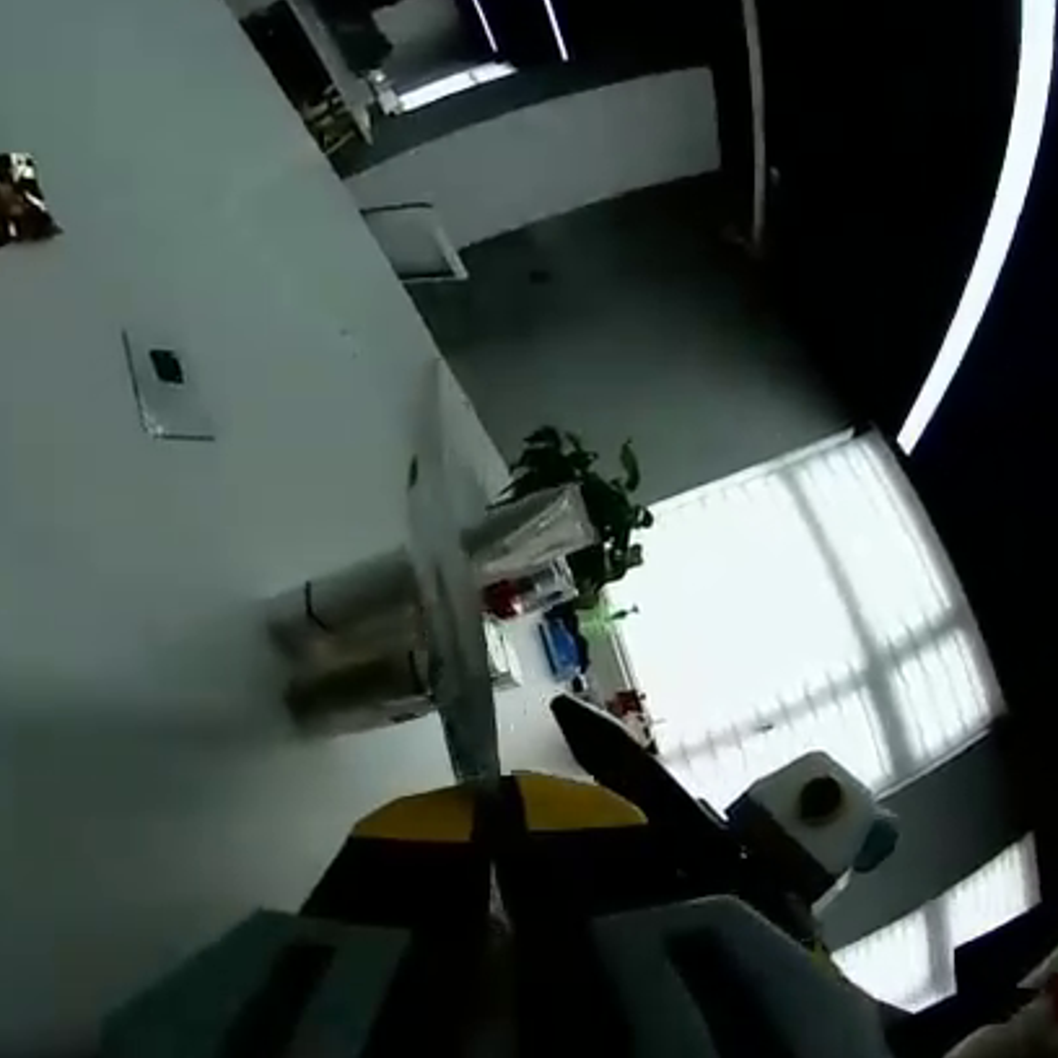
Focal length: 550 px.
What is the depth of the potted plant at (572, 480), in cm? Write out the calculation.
Real span ≈ 35.0 cm
Endpoints: (538, 432), (633, 565)
Span in the image = √((633 − 538)² + (565 − 432)²) = 163 px
Depth = focal length × real span / span in the image = 550 × 35.0 / 163 = 118.1 cm
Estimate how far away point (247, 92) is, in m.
0.528
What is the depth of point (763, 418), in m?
2.659
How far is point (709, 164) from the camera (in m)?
2.590
